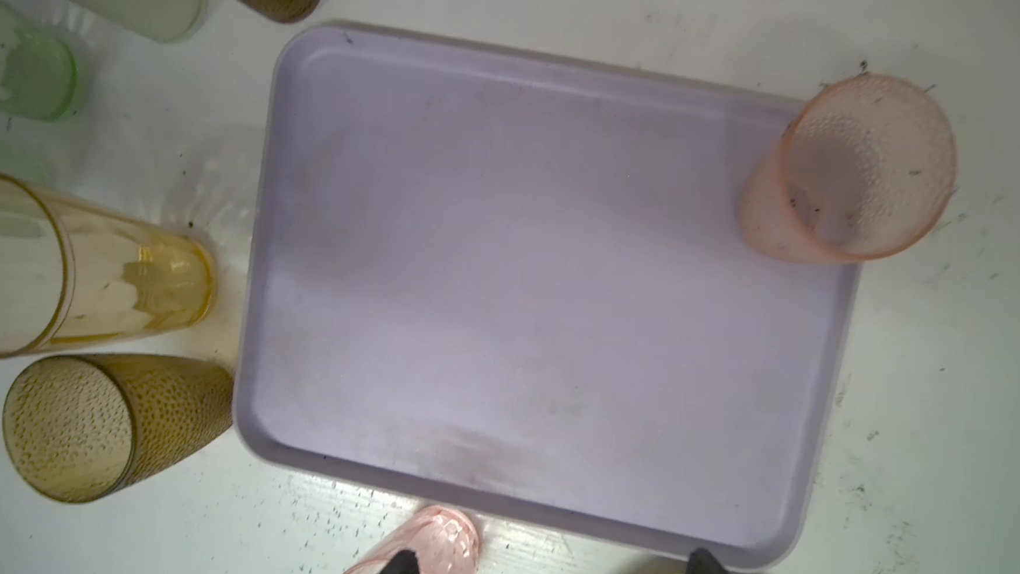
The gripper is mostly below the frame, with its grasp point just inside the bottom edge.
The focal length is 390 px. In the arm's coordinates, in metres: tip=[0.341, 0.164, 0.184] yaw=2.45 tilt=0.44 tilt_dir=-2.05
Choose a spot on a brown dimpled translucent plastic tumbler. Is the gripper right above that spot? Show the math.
Brown dimpled translucent plastic tumbler: at (102, 417)
Where the gripper would land: (574, 416)
Error right in the image ≈ -0.230 m
Error up in the image ≈ 0.012 m
Image right, in the arm's axes = (cos(yaw), sin(yaw)) = (cos(2.45), sin(2.45)) = (-0.770, 0.638)
Image up, in the arm's axes = (-sin(yaw), cos(yaw)) = (-0.638, -0.770)
Move = error right · image right + error up · image up = -0.230 · (-0.770, 0.638) + 0.012 · (-0.638, -0.770) = (0.169, -0.156) m
New position = tip + move = (0.341, 0.164) + (0.169, -0.156) = (0.510, 0.008) m
Length of the move = √(0.169² + (-0.156)²) = 0.230 m
Lined up (within 0.02 m)? 0.230 ≥ 0.02, so no
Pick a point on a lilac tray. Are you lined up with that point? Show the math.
Lilac tray: at (530, 344)
Where the gripper would land: (574, 416)
Error right in the image ≈ -0.029 m
Error up in the image ≈ 0.045 m
Image right, in the arm's axes = (cos(yaw), sin(yaw)) = (cos(2.45), sin(2.45)) = (-0.770, 0.638)
Image up, in the arm's axes = (-sin(yaw), cos(yaw)) = (-0.638, -0.770)
Move = error right · image right + error up · image up = -0.029 · (-0.770, 0.638) + 0.045 · (-0.638, -0.770) = (-0.006, -0.053) m
New position = tip + move = (0.341, 0.164) + (-0.006, -0.053) = (0.335, 0.111) m
Length of the move = √((-0.006)² + (-0.053)²) = 0.053 m
Lined up (within 0.02 m)? 0.053 ≥ 0.02, so no
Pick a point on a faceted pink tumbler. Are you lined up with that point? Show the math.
Faceted pink tumbler: at (440, 534)
Where the gripper would land: (574, 416)
Error right in the image ≈ -0.079 m
Error up in the image ≈ -0.061 m
Image right, in the arm's axes = (cos(yaw), sin(yaw)) = (cos(2.45), sin(2.45)) = (-0.770, 0.638)
Image up, in the arm's axes = (-sin(yaw), cos(yaw)) = (-0.638, -0.770)
Move = error right · image right + error up · image up = -0.079 · (-0.770, 0.638) + (-0.061) · (-0.638, -0.770) = (0.100, -0.003) m
New position = tip + move = (0.341, 0.164) + (0.100, -0.003) = (0.441, 0.161) m
Length of the move = √(0.100² + (-0.003)²) = 0.100 m
Lined up (within 0.02 m)? 0.100 ≥ 0.02, so no
